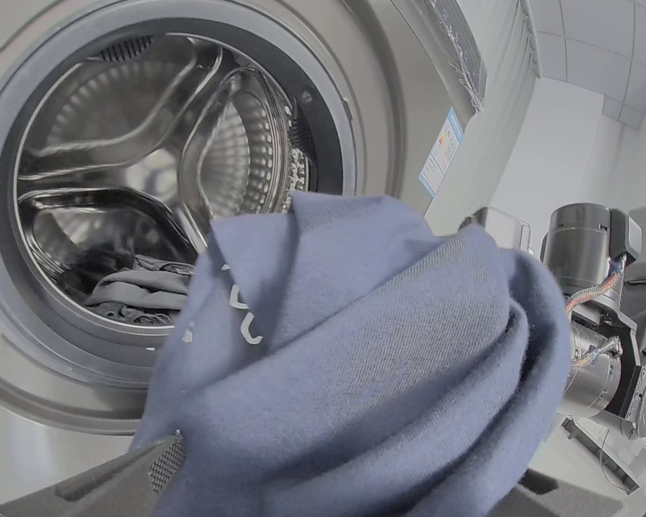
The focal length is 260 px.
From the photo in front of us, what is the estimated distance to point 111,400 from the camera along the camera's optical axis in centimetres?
17.0

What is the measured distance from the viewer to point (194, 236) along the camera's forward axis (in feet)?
1.539

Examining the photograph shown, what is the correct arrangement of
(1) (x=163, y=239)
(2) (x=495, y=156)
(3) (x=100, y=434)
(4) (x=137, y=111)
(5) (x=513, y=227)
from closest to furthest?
(5) (x=513, y=227) < (3) (x=100, y=434) < (4) (x=137, y=111) < (1) (x=163, y=239) < (2) (x=495, y=156)

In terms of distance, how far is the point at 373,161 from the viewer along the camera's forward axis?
10.71 inches

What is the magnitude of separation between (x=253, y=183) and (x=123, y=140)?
0.850ft

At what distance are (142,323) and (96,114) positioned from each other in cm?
32.1

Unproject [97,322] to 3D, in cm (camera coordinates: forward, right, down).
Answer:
(19.7, -22.6, 5.6)

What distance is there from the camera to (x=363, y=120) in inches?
9.48

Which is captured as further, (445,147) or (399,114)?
(445,147)

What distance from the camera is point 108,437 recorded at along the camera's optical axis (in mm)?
173

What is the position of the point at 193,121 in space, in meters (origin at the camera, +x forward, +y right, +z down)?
(0.376, -0.202, -0.230)

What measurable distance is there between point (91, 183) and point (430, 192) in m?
0.503

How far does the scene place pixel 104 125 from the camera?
291 mm

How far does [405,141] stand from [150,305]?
360 mm

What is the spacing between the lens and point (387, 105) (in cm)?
24.6

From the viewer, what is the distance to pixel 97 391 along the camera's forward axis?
6.24 inches
